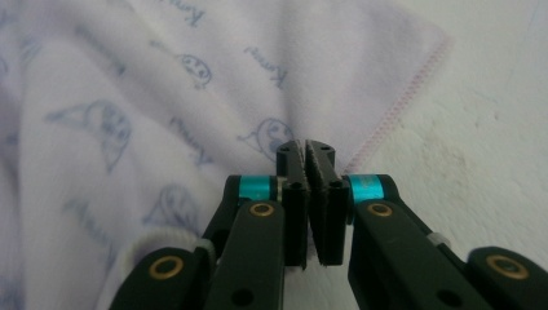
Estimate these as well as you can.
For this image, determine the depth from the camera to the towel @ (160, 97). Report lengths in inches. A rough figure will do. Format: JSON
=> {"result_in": 4}
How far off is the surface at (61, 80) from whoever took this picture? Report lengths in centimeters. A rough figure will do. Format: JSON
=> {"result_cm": 12}
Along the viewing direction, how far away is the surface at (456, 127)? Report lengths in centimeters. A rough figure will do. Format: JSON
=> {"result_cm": 12}
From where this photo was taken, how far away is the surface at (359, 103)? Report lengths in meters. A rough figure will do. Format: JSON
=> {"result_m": 0.13}
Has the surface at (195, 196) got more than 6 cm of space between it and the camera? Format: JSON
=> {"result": true}
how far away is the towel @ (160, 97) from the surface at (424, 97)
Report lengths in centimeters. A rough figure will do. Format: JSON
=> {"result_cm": 12}
